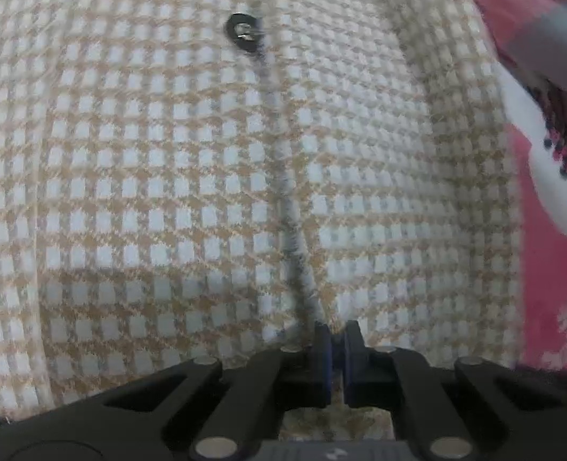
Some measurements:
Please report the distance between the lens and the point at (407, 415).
It's about 2.9 inches away.
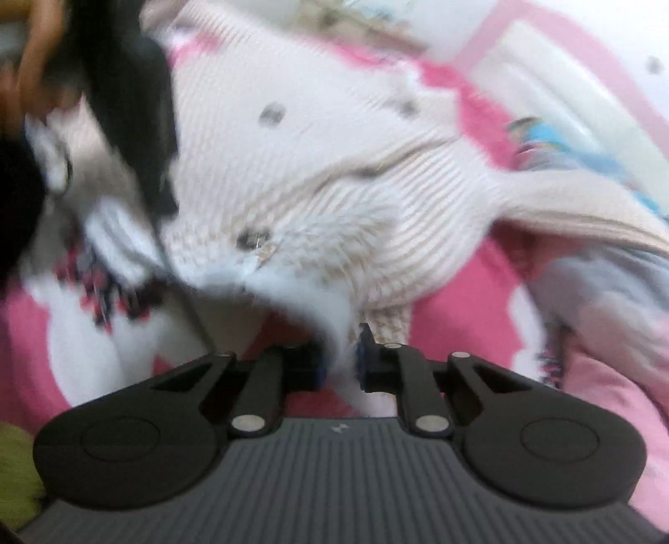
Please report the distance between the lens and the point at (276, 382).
It's about 3.0 inches away.
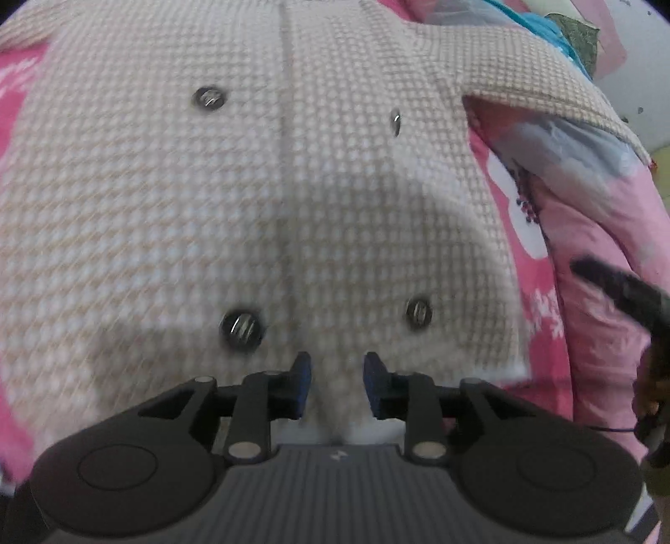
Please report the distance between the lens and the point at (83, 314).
It's about 5.0 inches away.
